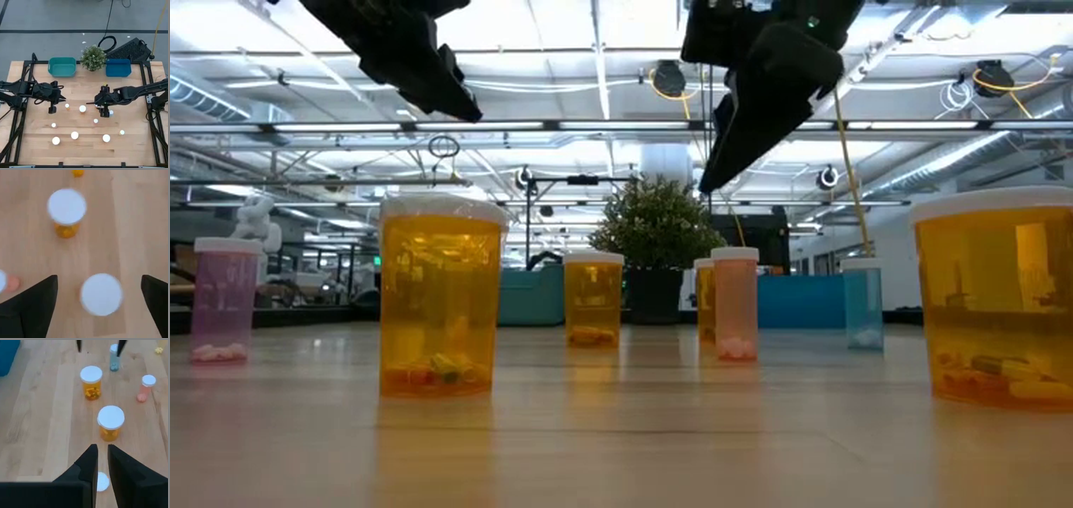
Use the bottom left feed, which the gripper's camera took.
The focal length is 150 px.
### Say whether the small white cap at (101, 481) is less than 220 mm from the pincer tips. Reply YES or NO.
YES

